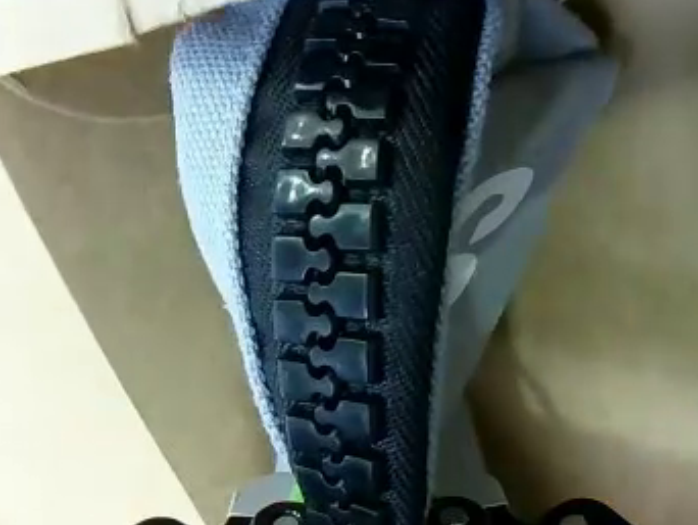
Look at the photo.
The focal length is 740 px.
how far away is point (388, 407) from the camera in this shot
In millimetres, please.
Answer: Maybe 92 millimetres.
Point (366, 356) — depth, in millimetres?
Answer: It's about 90 millimetres away.
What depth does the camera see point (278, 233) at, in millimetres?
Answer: About 88 millimetres.
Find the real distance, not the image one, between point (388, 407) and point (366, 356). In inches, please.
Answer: approx 0.3 inches
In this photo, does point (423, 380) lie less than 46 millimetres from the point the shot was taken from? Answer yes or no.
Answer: No
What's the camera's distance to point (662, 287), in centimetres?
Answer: Point (662, 287) sits about 17.9 centimetres away.
